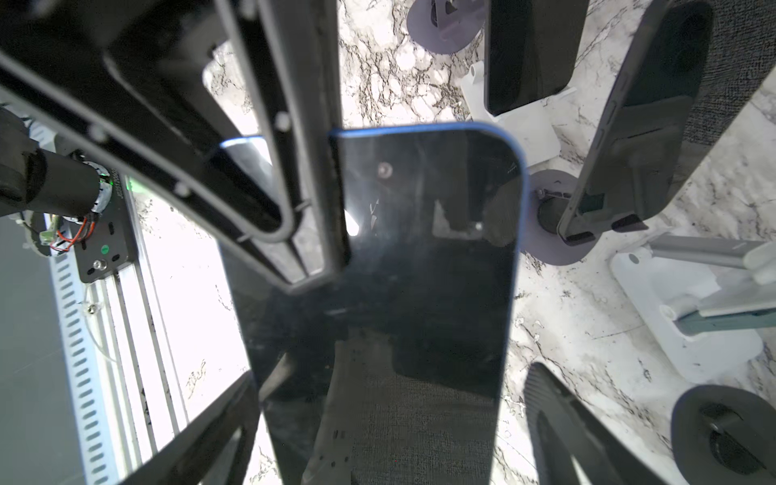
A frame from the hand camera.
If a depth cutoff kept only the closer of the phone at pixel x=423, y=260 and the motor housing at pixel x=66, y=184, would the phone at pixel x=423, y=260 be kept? Yes.
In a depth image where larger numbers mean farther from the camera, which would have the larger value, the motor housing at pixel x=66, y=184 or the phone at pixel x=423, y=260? The motor housing.
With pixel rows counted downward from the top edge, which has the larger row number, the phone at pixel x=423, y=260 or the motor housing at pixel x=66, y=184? The phone.
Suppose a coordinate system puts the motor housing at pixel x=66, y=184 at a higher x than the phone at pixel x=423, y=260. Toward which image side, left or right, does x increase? Left.
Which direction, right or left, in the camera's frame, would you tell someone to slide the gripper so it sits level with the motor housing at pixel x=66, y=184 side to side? Left.
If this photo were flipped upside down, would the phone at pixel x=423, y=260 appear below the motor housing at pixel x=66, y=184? No.
